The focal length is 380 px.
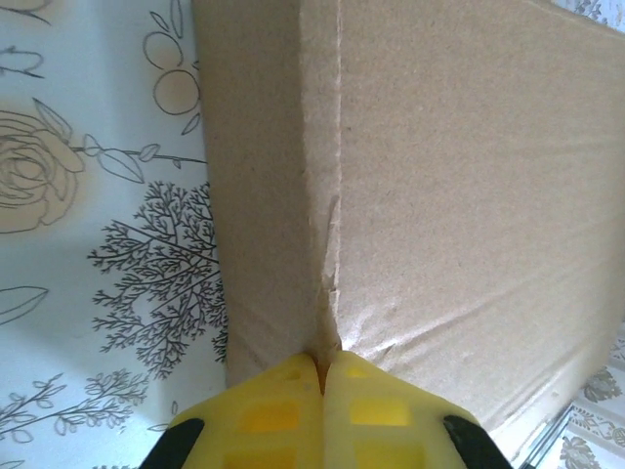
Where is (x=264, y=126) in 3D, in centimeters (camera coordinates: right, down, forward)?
(-1.3, -2.7, 9.4)

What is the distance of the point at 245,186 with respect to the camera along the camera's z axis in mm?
102

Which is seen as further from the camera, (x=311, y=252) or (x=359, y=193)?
(x=359, y=193)

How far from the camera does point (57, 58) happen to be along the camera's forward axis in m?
0.082

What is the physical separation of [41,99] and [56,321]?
52mm

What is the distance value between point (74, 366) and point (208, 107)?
0.077 metres

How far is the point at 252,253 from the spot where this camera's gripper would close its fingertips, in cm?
3.8

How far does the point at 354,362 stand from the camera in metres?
0.085

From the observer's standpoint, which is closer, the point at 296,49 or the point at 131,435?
the point at 296,49

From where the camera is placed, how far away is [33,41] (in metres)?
0.079

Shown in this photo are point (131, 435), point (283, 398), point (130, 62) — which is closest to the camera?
point (283, 398)

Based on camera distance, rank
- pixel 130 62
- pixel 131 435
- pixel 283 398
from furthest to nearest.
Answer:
pixel 131 435, pixel 130 62, pixel 283 398

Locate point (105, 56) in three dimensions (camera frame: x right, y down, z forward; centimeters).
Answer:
(-4.9, -4.2, 8.7)

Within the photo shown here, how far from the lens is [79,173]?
8.9 cm

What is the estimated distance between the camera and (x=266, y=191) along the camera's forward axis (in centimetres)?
9.8

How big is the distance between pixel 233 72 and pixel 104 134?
0.035m

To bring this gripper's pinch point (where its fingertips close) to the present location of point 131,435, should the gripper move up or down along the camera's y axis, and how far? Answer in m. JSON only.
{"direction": "down", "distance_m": 0.025}

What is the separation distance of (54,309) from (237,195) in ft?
0.173

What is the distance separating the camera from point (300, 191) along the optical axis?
0.305 feet

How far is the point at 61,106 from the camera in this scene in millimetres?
84

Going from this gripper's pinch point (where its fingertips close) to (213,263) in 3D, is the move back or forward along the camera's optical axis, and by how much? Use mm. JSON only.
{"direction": "forward", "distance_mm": 25}

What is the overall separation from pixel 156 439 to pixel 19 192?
0.083m

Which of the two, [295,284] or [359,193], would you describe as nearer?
[295,284]

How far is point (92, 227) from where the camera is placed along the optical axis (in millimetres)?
93

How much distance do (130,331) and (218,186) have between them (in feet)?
0.156

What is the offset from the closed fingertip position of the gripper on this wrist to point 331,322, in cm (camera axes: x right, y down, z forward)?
(0.2, -1.2, 0.2)

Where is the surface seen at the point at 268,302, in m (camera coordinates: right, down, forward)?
(-0.013, 0.019, 0.107)
